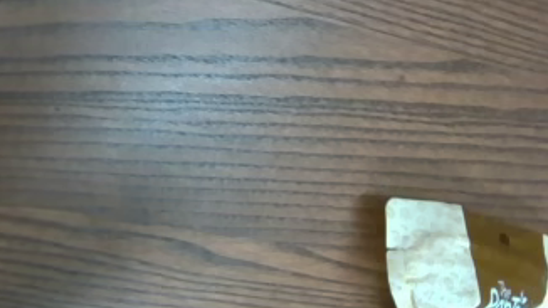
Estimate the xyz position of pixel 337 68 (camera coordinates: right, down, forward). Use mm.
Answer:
(32, -45, 301)

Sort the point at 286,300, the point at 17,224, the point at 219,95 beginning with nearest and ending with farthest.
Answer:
the point at 17,224 → the point at 219,95 → the point at 286,300

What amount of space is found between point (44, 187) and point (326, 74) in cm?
15.6

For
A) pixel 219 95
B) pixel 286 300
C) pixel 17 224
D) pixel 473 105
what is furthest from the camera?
pixel 473 105

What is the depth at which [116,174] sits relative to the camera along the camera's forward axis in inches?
10.48

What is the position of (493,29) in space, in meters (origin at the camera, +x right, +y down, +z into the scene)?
(0.123, -0.069, 0.332)

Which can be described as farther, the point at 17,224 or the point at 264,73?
the point at 264,73

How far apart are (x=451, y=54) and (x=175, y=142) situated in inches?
6.43

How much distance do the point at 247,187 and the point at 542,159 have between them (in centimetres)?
18.9

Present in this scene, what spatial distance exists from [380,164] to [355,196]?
23mm

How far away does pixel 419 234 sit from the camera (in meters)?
0.287

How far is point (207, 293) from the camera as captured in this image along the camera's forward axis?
288 millimetres

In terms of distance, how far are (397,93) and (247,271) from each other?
5.05 inches

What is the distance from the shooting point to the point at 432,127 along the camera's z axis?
1.066 feet

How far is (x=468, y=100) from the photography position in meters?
0.331

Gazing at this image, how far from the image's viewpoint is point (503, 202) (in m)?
0.347

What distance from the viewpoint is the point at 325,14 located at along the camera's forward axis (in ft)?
0.972

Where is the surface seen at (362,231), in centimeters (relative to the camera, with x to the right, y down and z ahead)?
(5.0, 4.5, 31.6)

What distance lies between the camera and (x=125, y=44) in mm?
263

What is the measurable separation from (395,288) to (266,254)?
0.229ft

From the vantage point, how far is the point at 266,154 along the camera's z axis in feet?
0.959

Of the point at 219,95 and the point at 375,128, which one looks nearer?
the point at 219,95

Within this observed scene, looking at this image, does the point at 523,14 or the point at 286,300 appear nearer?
the point at 286,300
